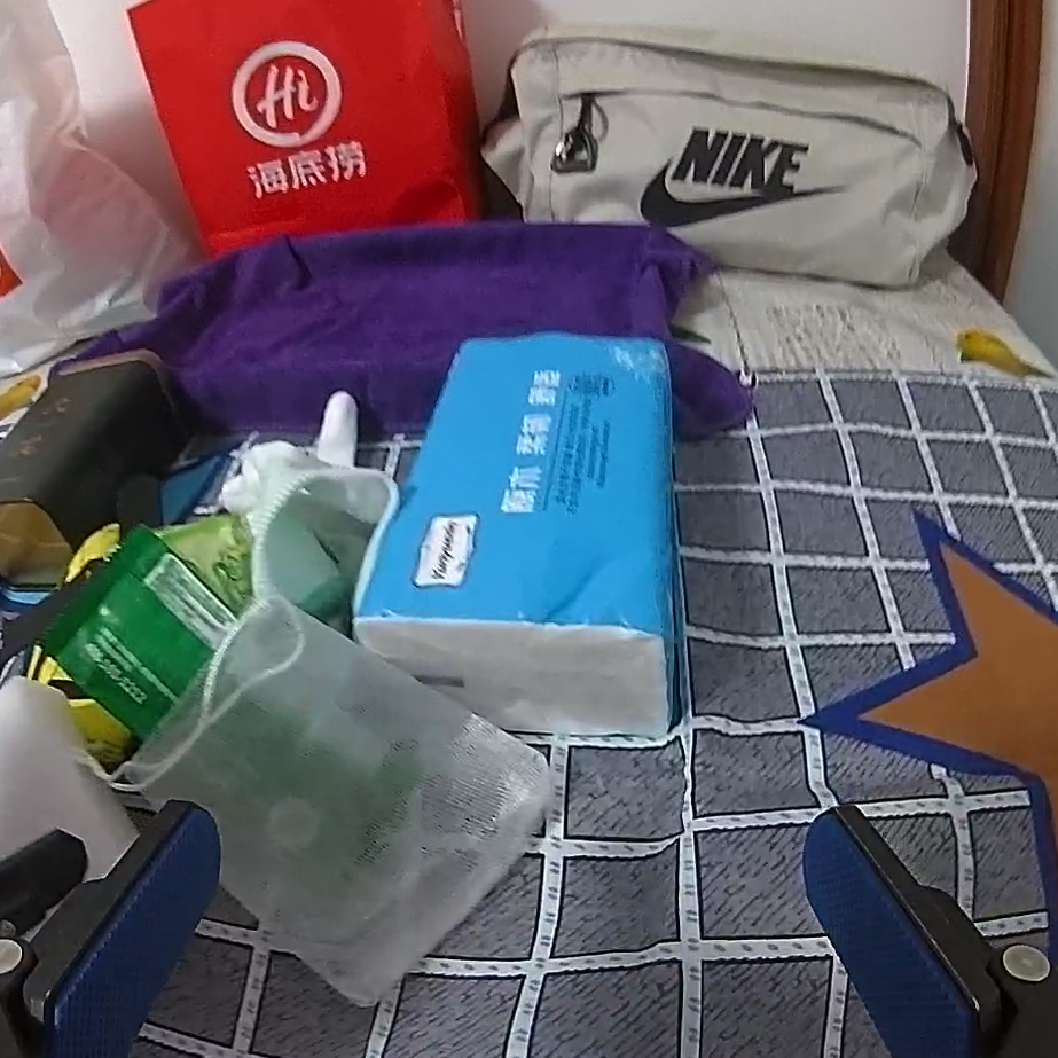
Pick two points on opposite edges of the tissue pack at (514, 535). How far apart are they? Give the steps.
Physical span: about 9.2 cm
Endpoints: (375, 533), (675, 538)
Apparent span = sqrt((675 - 375)^2 + (538 - 533)^2) = 300 px
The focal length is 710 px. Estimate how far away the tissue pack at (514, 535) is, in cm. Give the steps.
Depth = focal length * physical span / apparent span = 710 * 9.2 / 300 = 21.8 cm
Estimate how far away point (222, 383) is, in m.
0.338
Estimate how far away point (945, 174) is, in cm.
39.3
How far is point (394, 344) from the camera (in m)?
0.400
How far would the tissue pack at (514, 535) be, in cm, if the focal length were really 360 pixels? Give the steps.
Depth = focal length * physical span / apparent span = 360 * 9.2 / 300 = 11.0 cm
